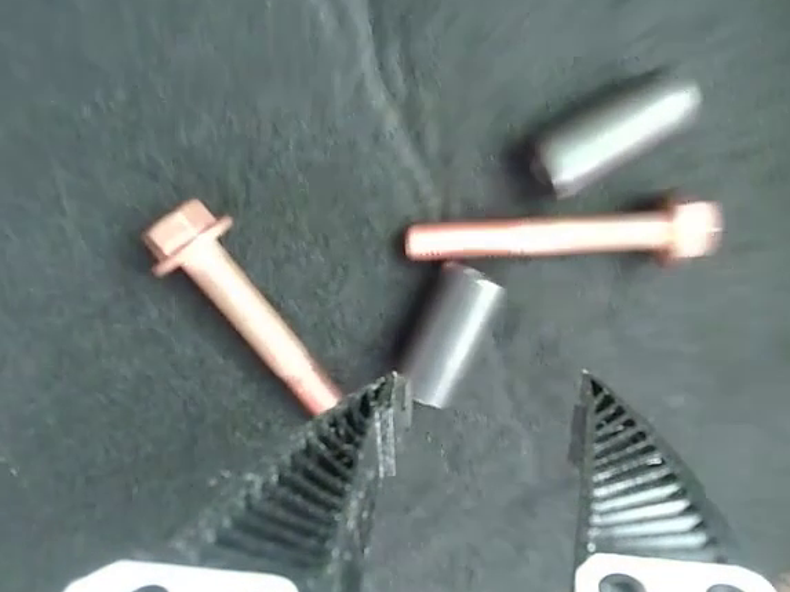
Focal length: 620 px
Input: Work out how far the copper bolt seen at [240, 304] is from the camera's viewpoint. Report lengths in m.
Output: 0.166m
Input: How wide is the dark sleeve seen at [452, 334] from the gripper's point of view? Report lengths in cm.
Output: 1.9cm
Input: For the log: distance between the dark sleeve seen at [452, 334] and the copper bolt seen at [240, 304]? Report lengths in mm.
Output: 59mm
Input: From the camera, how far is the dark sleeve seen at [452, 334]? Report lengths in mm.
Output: 178mm
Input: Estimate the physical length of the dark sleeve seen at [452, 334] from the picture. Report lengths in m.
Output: 0.042m
